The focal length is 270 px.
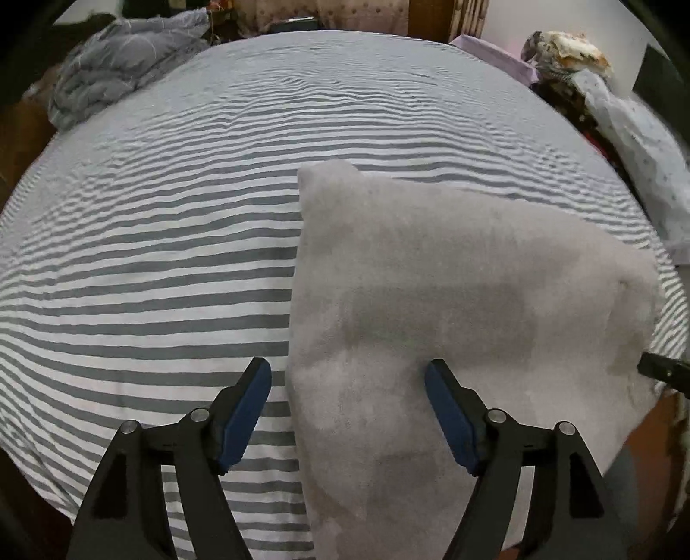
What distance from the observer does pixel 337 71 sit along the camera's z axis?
1.233 ft

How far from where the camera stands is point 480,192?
0.220 m

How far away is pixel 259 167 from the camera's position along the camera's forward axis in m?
0.220

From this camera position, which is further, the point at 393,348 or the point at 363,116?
the point at 363,116

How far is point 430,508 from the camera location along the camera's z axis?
0.304 feet

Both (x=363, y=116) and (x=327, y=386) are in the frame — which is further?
(x=363, y=116)

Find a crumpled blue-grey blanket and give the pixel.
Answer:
[125,64]

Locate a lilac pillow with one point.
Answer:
(495,56)

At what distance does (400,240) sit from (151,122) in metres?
0.476

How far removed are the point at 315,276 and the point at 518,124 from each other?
0.496m

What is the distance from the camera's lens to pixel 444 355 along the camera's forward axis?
0.120 m

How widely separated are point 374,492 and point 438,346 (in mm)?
77

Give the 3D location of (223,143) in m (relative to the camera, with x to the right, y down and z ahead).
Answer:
(-0.134, -0.166, 0.242)

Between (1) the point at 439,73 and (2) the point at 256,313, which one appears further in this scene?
(1) the point at 439,73

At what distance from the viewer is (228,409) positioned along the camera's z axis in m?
0.075

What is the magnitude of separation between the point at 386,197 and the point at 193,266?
0.136 m

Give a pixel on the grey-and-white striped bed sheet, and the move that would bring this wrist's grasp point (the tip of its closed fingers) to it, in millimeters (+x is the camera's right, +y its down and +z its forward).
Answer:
(151, 280), offset (-142, -43, 29)

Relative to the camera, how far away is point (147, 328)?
14.5 cm

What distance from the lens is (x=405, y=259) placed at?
125 mm

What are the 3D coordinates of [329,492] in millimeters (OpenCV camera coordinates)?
(-7, 93, 98)
